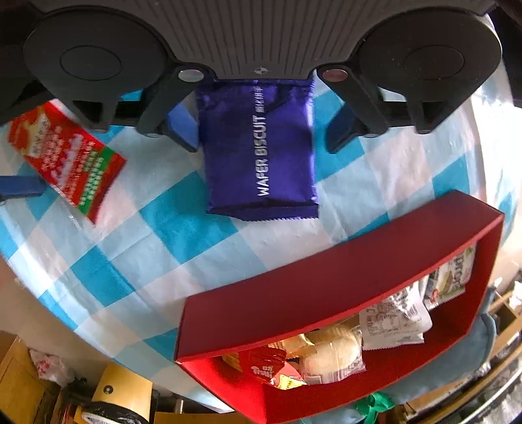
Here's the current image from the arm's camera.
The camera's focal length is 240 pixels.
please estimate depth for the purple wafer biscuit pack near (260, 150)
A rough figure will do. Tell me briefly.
Roughly 0.14 m.
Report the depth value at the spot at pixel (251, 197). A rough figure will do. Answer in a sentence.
It's about 0.15 m away.
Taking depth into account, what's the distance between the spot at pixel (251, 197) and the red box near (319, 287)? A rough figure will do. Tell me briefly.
Somewhere around 0.08 m.
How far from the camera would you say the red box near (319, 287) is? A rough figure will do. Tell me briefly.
Maybe 0.16 m.
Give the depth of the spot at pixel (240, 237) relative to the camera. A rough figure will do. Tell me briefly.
0.18 m, roughly.
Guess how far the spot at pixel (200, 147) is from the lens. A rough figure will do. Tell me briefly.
Estimated at 0.16 m.
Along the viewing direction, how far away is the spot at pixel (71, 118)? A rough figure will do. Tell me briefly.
Close to 0.14 m.
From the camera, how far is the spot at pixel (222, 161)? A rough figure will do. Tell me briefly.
0.14 m.
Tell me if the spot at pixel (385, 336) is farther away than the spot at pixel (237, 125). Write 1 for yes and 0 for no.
1
